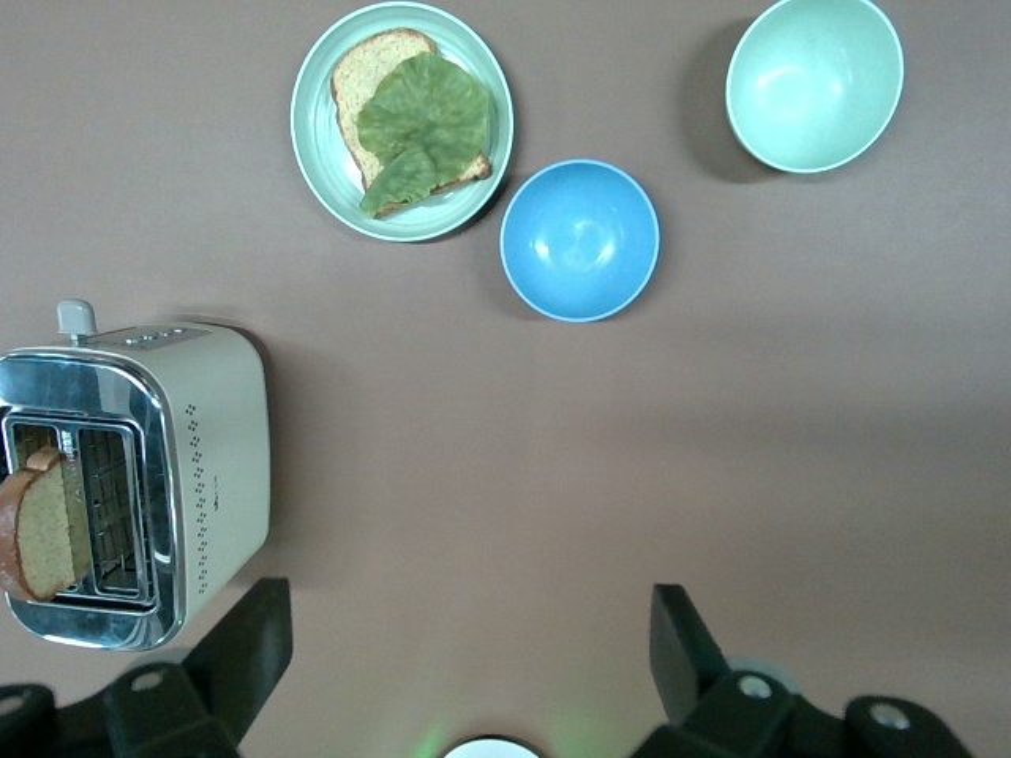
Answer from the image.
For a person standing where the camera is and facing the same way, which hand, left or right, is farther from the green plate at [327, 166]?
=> right
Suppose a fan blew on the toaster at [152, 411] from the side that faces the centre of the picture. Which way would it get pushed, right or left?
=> left
